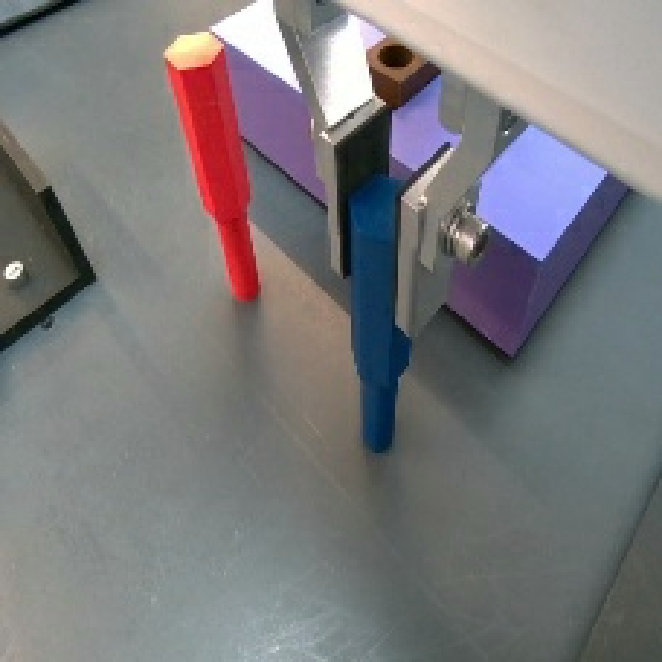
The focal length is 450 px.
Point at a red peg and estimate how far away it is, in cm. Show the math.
Location: (216, 175)
Opposite edges: (195, 172), (246, 162)
Apparent size = sqrt((246 - 195)^2 + (172 - 162)^2) = 52 px
Actual size ≈ 2.2 cm
Depth = focal length * actual size / apparent size = 450 * 2.2 / 52 = 19.0 cm
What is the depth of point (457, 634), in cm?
17.3
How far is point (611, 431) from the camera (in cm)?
21.1
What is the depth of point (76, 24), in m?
0.395
